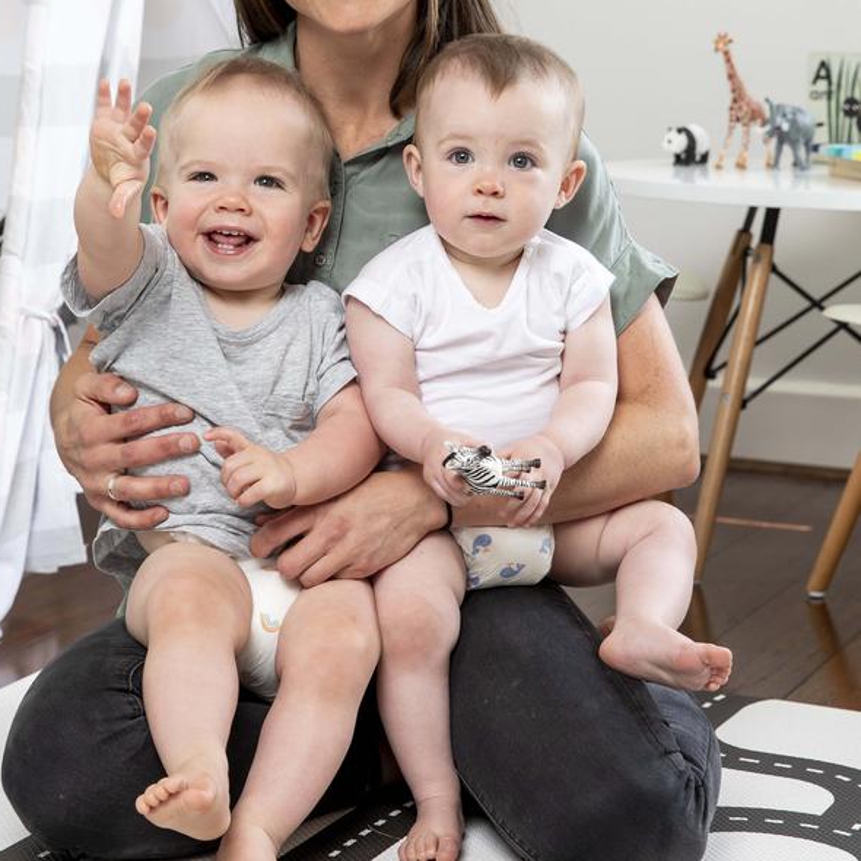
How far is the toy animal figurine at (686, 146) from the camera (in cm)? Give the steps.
Endpoints: (662, 146), (710, 146)
Physical span ≈ 8.8 cm
Apparent span = 710 − 662 = 48 px
Focal length ≈ 1650 px
Depth = focal length × physical span ÷ apparent span = 1650 × 8.8 ÷ 48 = 302.5 cm
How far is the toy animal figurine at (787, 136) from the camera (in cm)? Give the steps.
Endpoints: (794, 105), (795, 169)
Physical span ≈ 11.4 cm
Apparent span = √((795 − 794)² + (169 − 105)²) = 64 px
Depth = focal length × physical span ÷ apparent span = 1650 × 11.4 ÷ 64 = 293.9 cm
